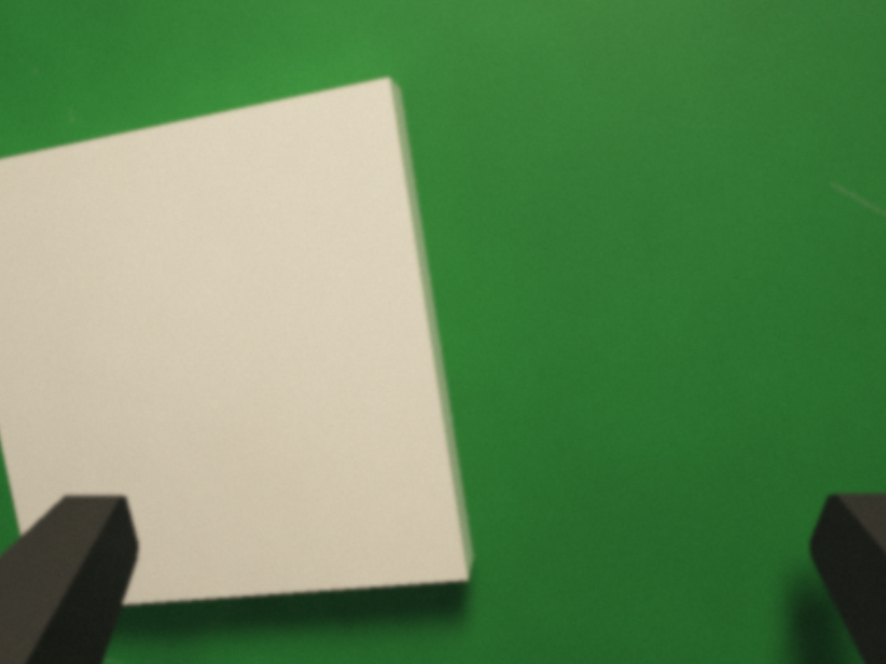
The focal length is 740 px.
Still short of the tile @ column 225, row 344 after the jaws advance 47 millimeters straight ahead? no
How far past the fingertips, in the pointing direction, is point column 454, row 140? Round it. about 4 centimeters
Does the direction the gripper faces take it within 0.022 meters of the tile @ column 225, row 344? no
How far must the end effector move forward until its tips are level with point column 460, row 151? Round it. about 4 centimeters
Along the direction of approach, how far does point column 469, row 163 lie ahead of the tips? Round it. about 4 centimeters
